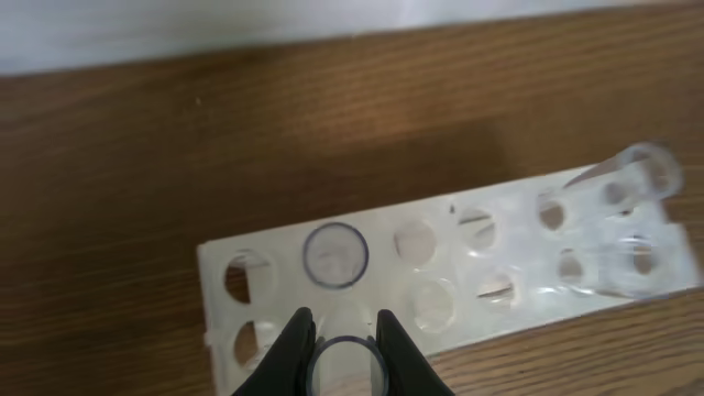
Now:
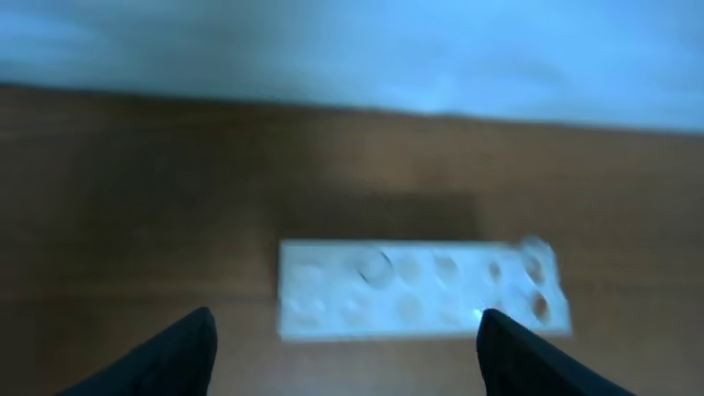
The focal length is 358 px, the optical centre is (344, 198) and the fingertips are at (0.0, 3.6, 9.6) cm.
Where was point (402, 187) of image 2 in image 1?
[394, 128]
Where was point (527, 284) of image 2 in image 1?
[614, 226]
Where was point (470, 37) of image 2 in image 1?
out of view
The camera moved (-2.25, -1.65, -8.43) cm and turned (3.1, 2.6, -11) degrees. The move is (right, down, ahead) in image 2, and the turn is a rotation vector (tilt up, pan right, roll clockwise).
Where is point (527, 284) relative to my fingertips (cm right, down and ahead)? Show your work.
Same point in image 1: (614, 226)
Lens distortion: small
Corrected for the turn = (614, 226) rotated by (-3.1, -2.6, 11) degrees = (580, 293)
Parallax in x = 580 − 527 = 53 px
Pixels from centre = 580 − 344 = 236 px
Depth = (focal length × move right − pixels from centre × move ahead) ÷ parallax = (358 × (-2.25) − 236 × (-8.43)) ÷ 53 = (-805.5 − (-1989.48)) ÷ 53 = 1183.98 ÷ 53 = 22.3 cm
Right of the camera = (x − centre x) × depth ÷ focal length = (527 − 344) × 22.3 ÷ 358 = 11.4 cm
Down from the camera = (y − centre y) × depth ÷ focal length = (284 − 198) × 22.3 ÷ 358 = 5.4 cm
From the fingertips = (right, down, depth) − fingertips = (11.4, 5.4, 22.3) − (0.0, 3.6, 9.6) = (11.4, 1.8, 12.7) cm
Between the fingers? no
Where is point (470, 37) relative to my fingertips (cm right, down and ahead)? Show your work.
Same point in image 1: out of view, so can't triangulate
Estimated depth ≈ 25.9 cm
Right of the camera ≈ 9.2 cm
Down from the camera ≈ -11.8 cm
From the fingertips = (right, down, depth) − fingertips = (9.2, -11.8, 25.9) − (0.0, 3.6, 9.6) = (9.2, -15.4, 16.3) cm
Between the fingers? no
